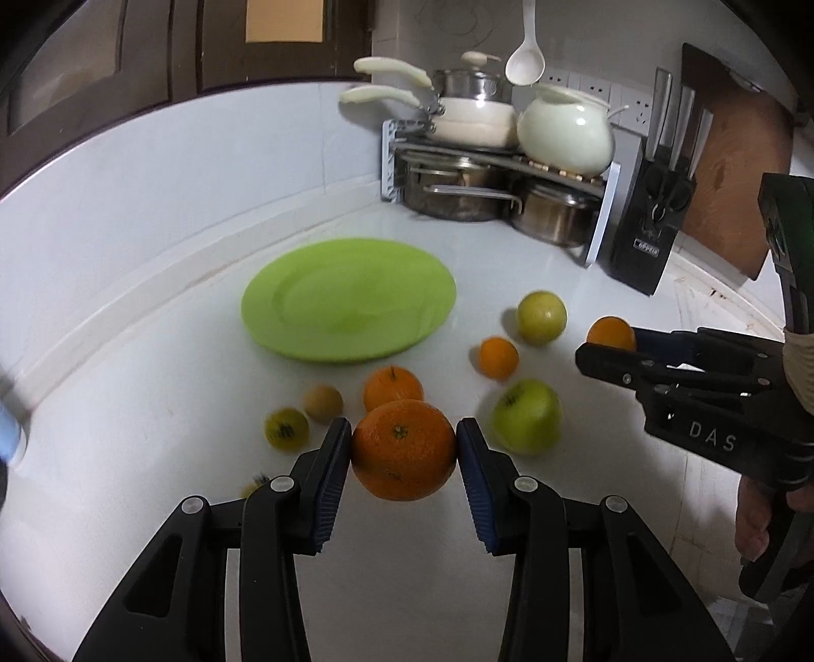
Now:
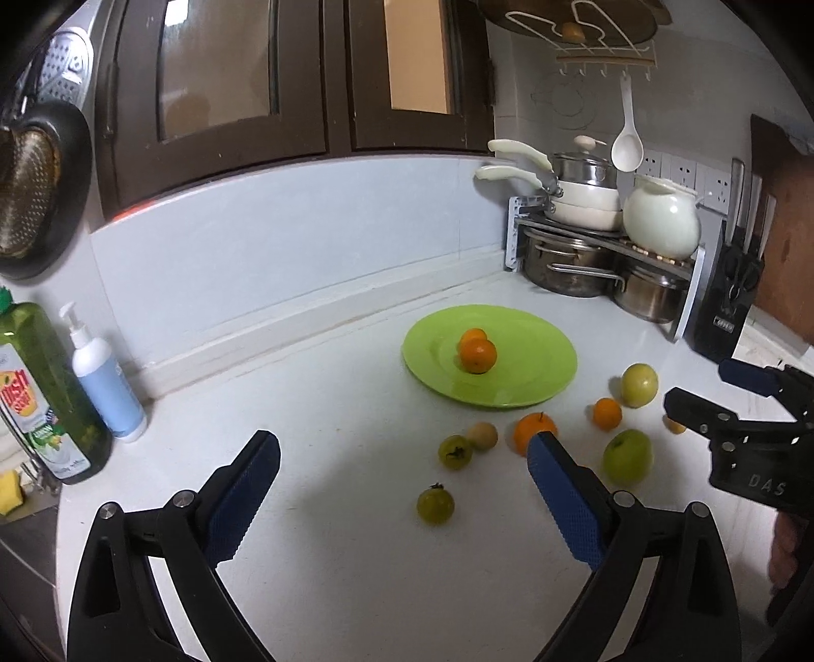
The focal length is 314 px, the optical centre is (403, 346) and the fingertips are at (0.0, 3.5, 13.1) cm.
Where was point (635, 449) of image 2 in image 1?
[537, 407]
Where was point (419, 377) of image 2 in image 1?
[257, 337]
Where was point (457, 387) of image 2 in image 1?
[302, 343]
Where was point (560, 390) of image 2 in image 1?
[433, 331]
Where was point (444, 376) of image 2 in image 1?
[288, 332]
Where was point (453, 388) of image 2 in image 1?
[297, 345]
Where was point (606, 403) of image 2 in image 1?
[497, 343]
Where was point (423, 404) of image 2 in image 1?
[261, 369]
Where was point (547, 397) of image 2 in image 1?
[415, 341]
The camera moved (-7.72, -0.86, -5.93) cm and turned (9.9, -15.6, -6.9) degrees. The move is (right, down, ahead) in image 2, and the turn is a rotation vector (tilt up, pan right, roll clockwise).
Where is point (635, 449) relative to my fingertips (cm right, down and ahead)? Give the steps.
In image 1: (537, 407)
Lens distortion: too large to triangulate
Estimated depth ≈ 19.6 cm
Right of the camera ≈ 19.2 cm
Down from the camera ≈ 8.6 cm
Offset = (right, down, depth) − fingertips = (19.2, 8.6, 19.6) − (0.0, 3.5, 13.1) = (19.2, 5.1, 6.5) cm
Between the fingers? no
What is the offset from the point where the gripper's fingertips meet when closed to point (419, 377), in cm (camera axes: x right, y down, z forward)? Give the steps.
In image 1: (257, 337)
Lens distortion: too large to triangulate
Estimated depth ≈ 33.8 cm
Right of the camera = (x − centre x) × depth ÷ focal length = (419 − 403) × 33.8 ÷ 314 = 1.7 cm
Down from the camera = (y − centre y) × depth ÷ focal length = (377 − 346) × 33.8 ÷ 314 = 3.3 cm
Offset = (right, down, depth) − fingertips = (1.7, 3.3, 33.8) − (0.0, 3.5, 13.1) = (1.7, -0.2, 20.7) cm
Between the fingers? no
